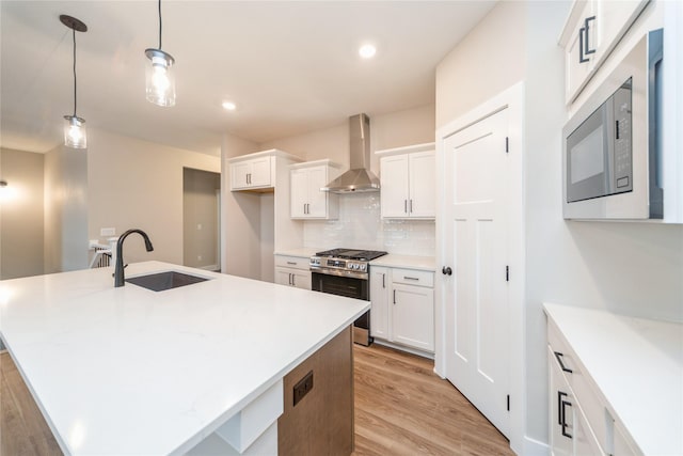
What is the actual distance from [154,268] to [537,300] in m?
2.93

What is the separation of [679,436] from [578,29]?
1502 millimetres

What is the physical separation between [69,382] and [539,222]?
2.03 m

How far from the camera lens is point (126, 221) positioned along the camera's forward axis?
14.1 feet

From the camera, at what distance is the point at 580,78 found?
1123mm

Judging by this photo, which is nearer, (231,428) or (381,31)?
(231,428)

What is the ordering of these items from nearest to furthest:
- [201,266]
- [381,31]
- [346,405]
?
[346,405]
[381,31]
[201,266]

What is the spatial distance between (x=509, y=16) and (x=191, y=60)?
7.99ft

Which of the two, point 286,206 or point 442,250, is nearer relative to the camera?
point 442,250

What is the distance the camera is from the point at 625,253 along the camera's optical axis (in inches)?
46.2

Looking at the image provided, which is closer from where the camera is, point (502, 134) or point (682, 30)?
point (682, 30)

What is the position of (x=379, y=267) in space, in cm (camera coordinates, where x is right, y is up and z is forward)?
(40, -42, 268)

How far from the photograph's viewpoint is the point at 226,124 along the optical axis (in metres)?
3.66

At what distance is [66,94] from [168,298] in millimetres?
3079

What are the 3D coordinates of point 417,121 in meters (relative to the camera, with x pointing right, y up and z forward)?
(0.94, 1.31, 3.10)

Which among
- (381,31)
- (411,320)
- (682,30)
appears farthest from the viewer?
(411,320)

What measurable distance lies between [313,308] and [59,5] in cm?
253

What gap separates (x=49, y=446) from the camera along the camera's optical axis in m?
1.56

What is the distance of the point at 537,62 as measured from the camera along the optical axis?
1.39m

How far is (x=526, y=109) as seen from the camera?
1423 millimetres

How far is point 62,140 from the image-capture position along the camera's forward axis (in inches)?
174

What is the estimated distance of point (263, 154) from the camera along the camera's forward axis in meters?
3.55

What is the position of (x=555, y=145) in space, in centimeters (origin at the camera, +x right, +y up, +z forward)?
(115, 44, 135)
